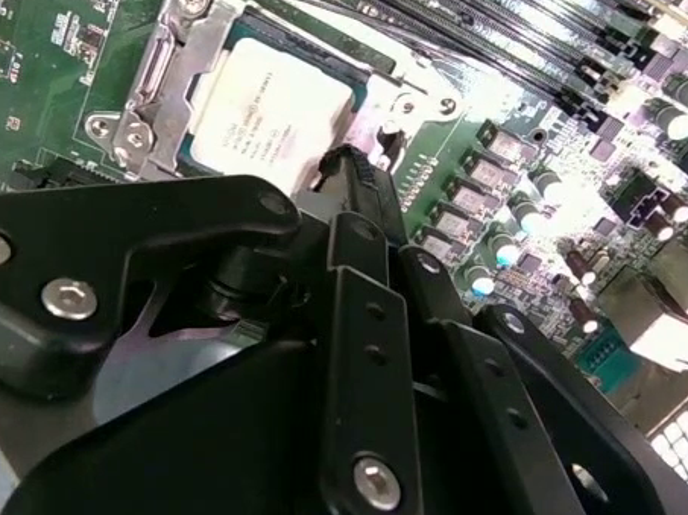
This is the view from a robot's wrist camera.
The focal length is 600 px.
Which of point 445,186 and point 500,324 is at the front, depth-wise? That's point 500,324.
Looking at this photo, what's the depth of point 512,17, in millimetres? The depth is 173 millimetres.
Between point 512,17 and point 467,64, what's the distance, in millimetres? Close to 18 millimetres.
